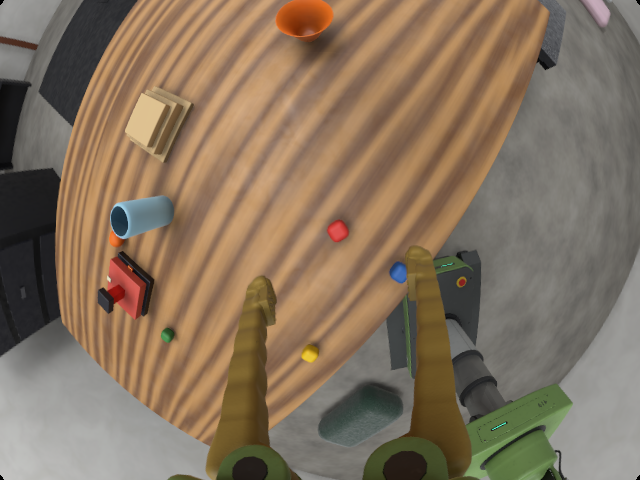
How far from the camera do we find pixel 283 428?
154.9cm

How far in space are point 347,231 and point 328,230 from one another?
25 millimetres

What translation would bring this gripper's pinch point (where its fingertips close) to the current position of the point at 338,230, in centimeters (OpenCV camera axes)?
(1.0, -3.9, 13.7)

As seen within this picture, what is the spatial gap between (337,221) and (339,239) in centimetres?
2.4

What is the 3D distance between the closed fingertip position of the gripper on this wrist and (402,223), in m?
0.192

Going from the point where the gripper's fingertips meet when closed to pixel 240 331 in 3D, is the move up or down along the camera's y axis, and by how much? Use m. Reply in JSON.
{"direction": "down", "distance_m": 0.019}

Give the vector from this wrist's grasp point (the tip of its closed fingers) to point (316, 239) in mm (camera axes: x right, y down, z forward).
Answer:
(-19, -27, 169)

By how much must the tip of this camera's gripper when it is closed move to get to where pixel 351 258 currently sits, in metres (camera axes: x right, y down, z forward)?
(0.032, 0.000, 0.172)

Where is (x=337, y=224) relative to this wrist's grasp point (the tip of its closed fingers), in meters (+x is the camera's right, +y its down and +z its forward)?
(0.009, -0.047, 0.137)

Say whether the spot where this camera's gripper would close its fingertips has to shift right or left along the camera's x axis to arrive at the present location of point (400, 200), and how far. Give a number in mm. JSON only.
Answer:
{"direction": "right", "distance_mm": 98}

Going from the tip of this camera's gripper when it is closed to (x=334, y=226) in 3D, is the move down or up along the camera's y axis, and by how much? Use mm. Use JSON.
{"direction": "up", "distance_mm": 44}

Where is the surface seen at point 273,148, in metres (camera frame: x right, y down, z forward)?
(-0.065, -0.128, 0.313)

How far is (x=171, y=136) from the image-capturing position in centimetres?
30.7

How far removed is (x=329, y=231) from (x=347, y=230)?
0.077 feet

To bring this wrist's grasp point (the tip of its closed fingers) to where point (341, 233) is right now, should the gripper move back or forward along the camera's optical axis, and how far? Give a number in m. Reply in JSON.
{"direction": "forward", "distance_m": 0.138}

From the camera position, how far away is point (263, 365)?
0.094m

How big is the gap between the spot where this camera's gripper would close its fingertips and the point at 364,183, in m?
0.184

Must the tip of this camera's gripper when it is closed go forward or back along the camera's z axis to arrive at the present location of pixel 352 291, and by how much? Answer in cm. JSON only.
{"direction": "forward", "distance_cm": 18.4}

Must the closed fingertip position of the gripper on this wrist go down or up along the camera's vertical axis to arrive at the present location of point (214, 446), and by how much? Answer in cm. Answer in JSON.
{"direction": "down", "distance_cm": 3.1}

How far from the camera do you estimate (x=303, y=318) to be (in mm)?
374
